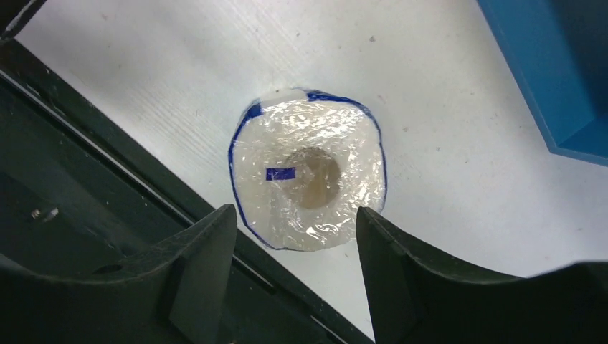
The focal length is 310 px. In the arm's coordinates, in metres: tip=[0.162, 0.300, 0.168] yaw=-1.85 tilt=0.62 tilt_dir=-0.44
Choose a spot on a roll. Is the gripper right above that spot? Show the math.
Roll: pixel (307, 160)
Spot straight below the gripper: (287, 181)
Gap right in the image ≈ 0.012 m
Gap up in the image ≈ 0.012 m
Image right, in the arm's axes = (cos(yaw), sin(yaw)) = (cos(-1.85), sin(-1.85)) = (-0.276, -0.961)
Image up, in the arm's axes = (-sin(yaw), cos(yaw)) = (0.961, -0.276)
Move = gap right * image right + gap up * image up = 0.012 * (-0.276, -0.961) + 0.012 * (0.961, -0.276) = (0.008, -0.015) m
Target = tip + move = (0.162, 0.300) + (0.008, -0.015) = (0.170, 0.285) m
Length of the move = sqrt(0.008^2 + (-0.015)^2) = 0.017 m
Lined up (within 0.02 m)? 0.017 < 0.02, so yes
